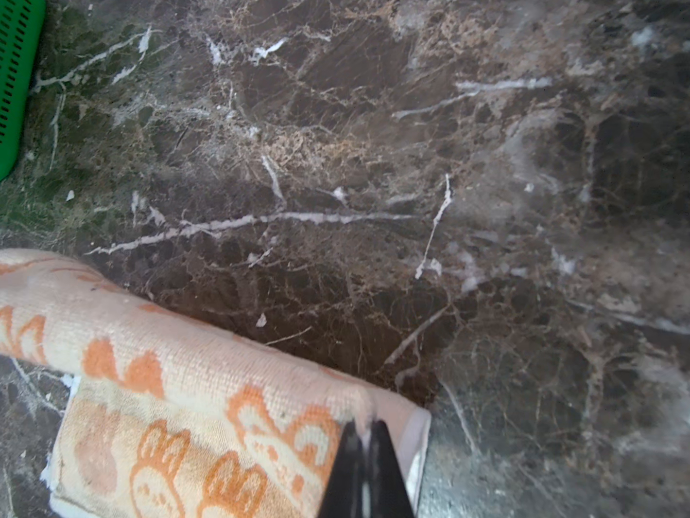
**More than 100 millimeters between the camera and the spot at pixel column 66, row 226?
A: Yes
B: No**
A

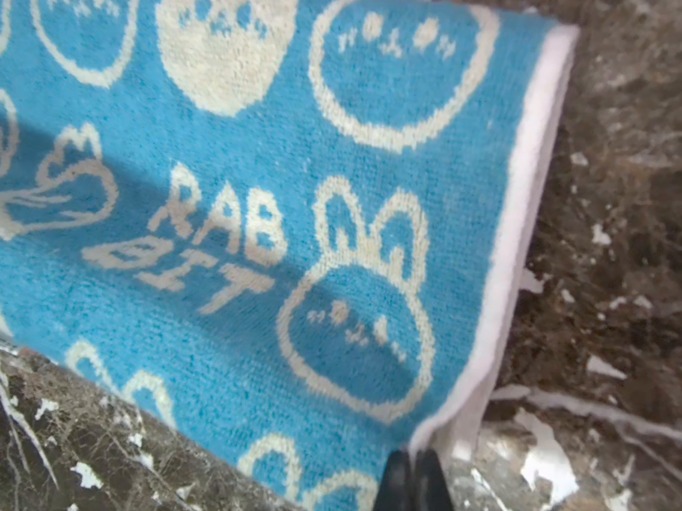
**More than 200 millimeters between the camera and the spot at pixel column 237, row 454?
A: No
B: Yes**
A

